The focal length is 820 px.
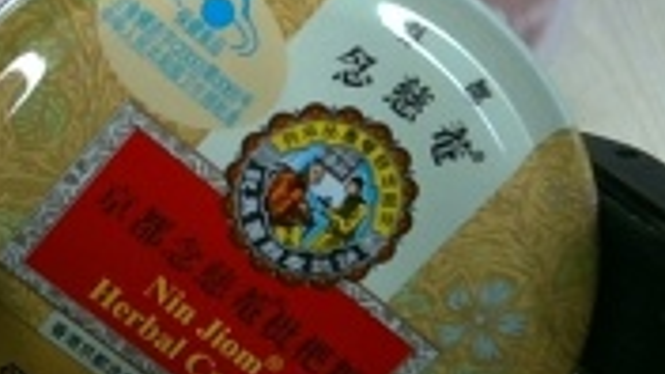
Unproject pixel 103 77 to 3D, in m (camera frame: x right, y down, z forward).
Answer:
(-0.018, -0.009, 0.064)

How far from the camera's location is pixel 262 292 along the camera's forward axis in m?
0.07

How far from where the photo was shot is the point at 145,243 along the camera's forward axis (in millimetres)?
68

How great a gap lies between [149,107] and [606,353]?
4.9 centimetres

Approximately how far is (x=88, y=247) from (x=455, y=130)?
0.104ft

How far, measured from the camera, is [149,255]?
0.07 meters

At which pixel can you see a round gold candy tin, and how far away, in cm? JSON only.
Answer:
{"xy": [239, 217], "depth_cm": 6.9}

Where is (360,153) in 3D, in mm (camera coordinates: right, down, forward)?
(2, -3, 69)

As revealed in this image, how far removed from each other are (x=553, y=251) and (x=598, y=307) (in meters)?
0.01

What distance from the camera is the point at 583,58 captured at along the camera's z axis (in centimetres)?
27.0

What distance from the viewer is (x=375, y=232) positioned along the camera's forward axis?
72 millimetres

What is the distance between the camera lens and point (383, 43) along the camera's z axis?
0.07m

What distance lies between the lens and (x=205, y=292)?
0.231 ft

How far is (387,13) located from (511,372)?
3.4 centimetres

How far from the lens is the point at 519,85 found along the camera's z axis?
0.234 feet
